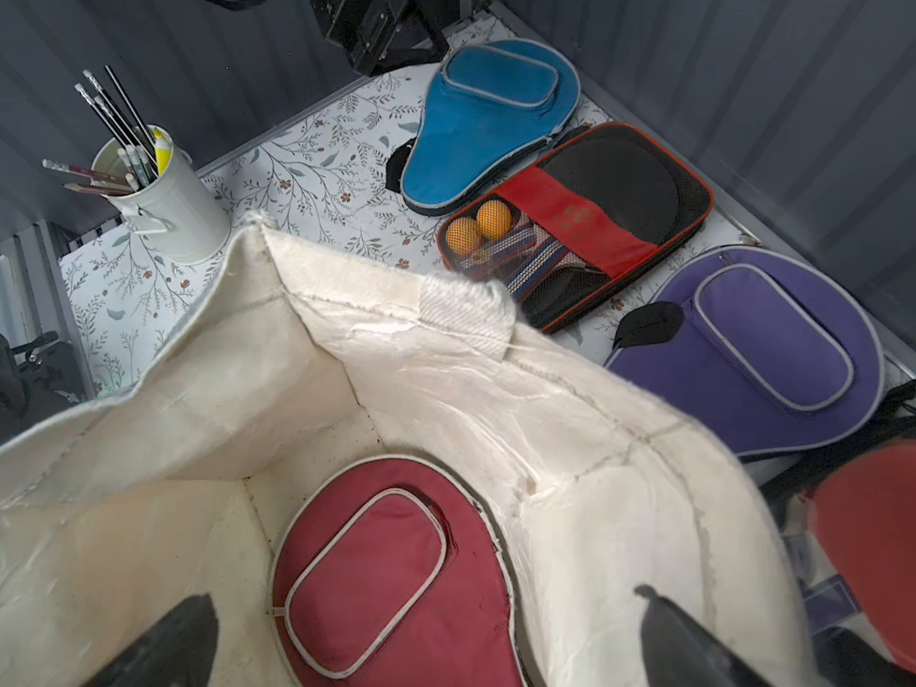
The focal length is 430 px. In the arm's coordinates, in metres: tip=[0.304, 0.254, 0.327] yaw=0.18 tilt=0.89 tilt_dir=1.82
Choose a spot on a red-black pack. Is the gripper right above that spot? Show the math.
Red-black pack: at (571, 230)
Going straight down, the gripper lands at: (463, 598)
Offset right in the image ≈ 0.122 m
Offset up in the image ≈ 0.332 m
Image right, in the arm's axes = (cos(yaw), sin(yaw)) = (cos(0.18), sin(0.18)) = (0.984, 0.179)
Image up, in the arm's axes = (-sin(yaw), cos(yaw)) = (-0.179, 0.984)
Move = offset right × image right + offset up × image up = 0.122 × (0.984, 0.179) + 0.332 × (-0.179, 0.984) = (0.061, 0.349) m
New position = tip + move = (0.304, 0.254) + (0.061, 0.349) = (0.365, 0.603) m
Distance to move = √(0.061² + 0.349²) = 0.354 m
Lined up (within 0.02 m)? 0.354 ≥ 0.02, so no
